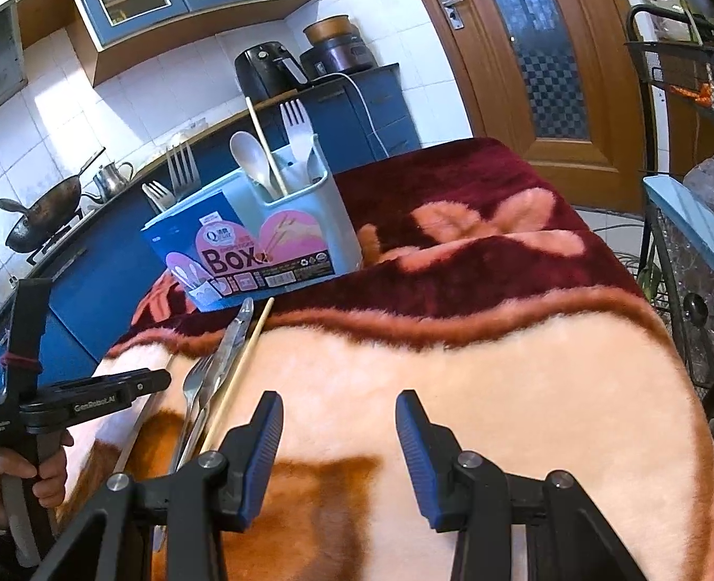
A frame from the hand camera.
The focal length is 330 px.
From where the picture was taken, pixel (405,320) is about 20 centimeters away.
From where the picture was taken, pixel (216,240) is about 25 centimeters away.
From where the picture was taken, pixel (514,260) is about 20 centimeters away.
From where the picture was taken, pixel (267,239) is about 25 centimeters away.
